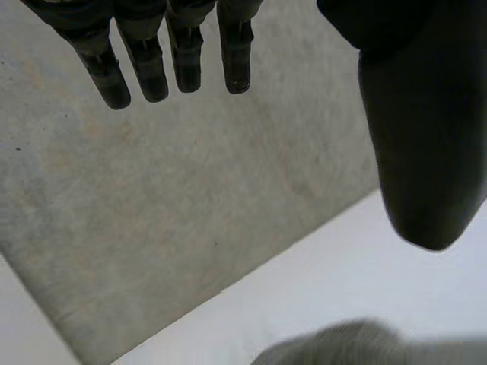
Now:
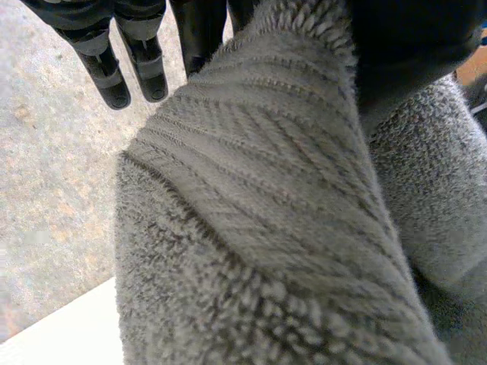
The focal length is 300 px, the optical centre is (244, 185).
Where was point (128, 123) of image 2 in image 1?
[223, 131]
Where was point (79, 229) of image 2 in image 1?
[180, 245]
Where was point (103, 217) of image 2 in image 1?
[203, 232]
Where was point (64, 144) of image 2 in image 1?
[163, 157]
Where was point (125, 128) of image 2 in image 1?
[221, 137]
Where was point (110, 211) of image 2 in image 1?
[210, 226]
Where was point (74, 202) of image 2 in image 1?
[175, 217]
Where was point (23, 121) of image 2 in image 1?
[126, 137]
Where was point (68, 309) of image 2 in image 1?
[174, 329]
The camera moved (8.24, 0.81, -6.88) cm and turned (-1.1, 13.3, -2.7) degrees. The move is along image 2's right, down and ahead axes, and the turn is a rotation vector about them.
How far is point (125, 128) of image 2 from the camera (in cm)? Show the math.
In image 1: (221, 137)
Lens distortion: small
With the camera's turn undone = (221, 137) rotated by (1.1, -13.3, 2.7) degrees = (151, 126)
Shift in x = 151 - 125 = 26 px
Pixels from centre = 151 - 244 = -93 px
Depth = (focal length · move right - pixels from centre · move ahead) / shift = (300 · 8.24 - (-93) · (-6.88)) / 26 = (2472 - 639.84) / 26 = 1832.16 / 26 = 70.5 cm
